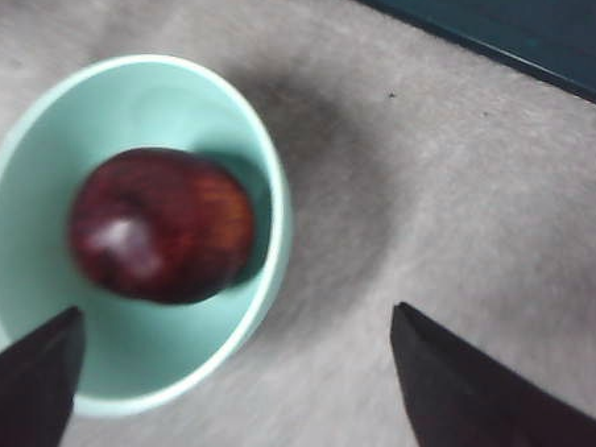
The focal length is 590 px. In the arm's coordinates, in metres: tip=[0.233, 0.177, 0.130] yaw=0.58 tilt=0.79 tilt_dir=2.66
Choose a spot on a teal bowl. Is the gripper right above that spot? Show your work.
Teal bowl: at (150, 351)
Going straight down, the gripper lands at: (363, 343)
Offset right in the picture: about -0.074 m
Offset up in the picture: about -0.004 m
Picture right, in the arm's axes = (cos(yaw), sin(yaw)) = (cos(0.58), sin(0.58)) = (0.836, 0.548)
Picture up, in the arm's axes = (-sin(yaw), cos(yaw)) = (-0.548, 0.836)
Move = offset right * picture right + offset up * picture up = -0.074 * (0.836, 0.548) + (-0.004) * (-0.548, 0.836) = (-0.060, -0.044) m
New position = tip + move = (0.233, 0.177) + (-0.060, -0.044) = (0.173, 0.133) m
Distance to move = sqrt((-0.060)^2 + (-0.044)^2) = 0.074 m
Lined up (within 0.02 m)? 0.074 >= 0.02, so no
